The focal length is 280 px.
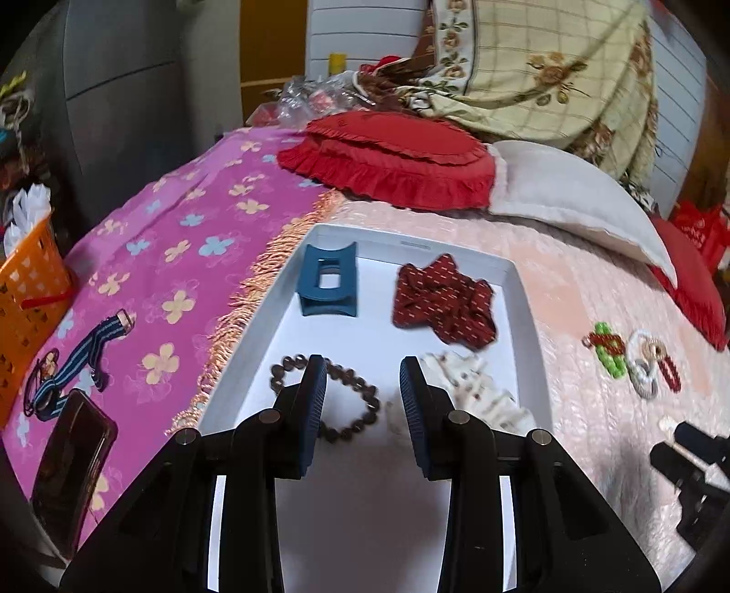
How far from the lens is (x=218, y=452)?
0.067 metres

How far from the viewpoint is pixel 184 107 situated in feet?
3.140

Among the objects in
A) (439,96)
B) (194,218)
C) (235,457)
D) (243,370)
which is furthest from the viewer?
(439,96)

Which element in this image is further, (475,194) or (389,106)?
(389,106)

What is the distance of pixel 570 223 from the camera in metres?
0.329

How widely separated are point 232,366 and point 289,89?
0.721 metres

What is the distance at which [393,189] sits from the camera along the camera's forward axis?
359mm

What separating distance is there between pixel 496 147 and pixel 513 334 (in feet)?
1.721

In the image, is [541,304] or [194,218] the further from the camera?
[194,218]

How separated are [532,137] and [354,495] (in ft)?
2.854

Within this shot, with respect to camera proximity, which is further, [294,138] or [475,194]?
[294,138]

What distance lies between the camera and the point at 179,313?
228 millimetres

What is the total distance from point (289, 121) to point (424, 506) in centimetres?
78.9

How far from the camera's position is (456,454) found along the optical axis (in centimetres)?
6.3

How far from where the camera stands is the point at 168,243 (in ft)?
0.980

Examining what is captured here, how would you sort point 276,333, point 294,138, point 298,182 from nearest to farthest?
point 276,333
point 298,182
point 294,138

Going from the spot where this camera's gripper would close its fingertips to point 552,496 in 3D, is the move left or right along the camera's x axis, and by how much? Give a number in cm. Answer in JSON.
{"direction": "right", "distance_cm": 4.5}

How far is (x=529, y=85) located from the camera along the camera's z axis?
1.834 ft

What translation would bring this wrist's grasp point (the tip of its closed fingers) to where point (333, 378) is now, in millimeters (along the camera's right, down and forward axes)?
(-18, 20, 58)

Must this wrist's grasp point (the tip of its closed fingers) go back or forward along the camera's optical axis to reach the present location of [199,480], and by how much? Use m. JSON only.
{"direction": "back", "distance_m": 0.074}

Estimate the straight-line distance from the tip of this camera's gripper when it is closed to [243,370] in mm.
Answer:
92

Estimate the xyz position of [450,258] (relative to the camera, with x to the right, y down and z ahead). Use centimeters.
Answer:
(7.8, -3.5, 23.3)

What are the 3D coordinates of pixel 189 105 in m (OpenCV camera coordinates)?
(-0.900, -1.020, 1.010)

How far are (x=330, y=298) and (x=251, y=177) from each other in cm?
33.5

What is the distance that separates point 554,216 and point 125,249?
0.625 metres

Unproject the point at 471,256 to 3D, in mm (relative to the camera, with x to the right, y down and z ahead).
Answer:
(110, -43, 260)

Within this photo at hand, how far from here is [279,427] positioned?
0.253 feet
